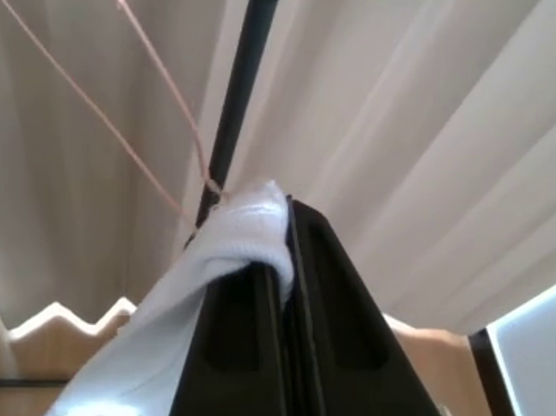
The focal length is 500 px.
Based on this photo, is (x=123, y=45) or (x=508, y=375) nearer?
(x=123, y=45)

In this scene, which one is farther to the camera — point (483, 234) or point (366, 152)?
point (483, 234)

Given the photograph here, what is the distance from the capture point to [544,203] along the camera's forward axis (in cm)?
108.3

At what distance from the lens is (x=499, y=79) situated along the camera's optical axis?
787 mm

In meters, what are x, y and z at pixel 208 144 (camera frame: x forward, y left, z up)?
(0.813, 0.114, 0.101)

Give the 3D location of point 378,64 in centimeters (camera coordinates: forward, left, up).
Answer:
(75.0, -14.0, 20.5)

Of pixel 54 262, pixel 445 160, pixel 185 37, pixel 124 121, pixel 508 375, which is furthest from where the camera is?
pixel 508 375

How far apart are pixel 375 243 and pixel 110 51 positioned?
0.71m

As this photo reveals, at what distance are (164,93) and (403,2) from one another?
0.35 meters

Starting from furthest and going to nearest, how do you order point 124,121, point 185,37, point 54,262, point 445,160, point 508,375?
point 508,375
point 54,262
point 445,160
point 124,121
point 185,37

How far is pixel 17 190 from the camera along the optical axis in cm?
91.3

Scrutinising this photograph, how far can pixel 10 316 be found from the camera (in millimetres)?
1239

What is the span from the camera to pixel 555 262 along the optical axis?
1311 millimetres

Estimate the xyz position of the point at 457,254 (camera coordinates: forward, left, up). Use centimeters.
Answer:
(124.1, -42.1, -11.1)

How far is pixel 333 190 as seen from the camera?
39.40 inches

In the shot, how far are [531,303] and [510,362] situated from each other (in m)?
0.20

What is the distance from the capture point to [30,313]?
128.7cm

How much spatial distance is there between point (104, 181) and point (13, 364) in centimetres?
68.0

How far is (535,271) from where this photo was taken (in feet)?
4.43

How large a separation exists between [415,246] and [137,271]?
0.66 metres

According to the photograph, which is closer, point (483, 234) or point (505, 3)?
point (505, 3)

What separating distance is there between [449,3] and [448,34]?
5.1 cm

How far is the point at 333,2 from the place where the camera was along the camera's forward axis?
2.251 feet
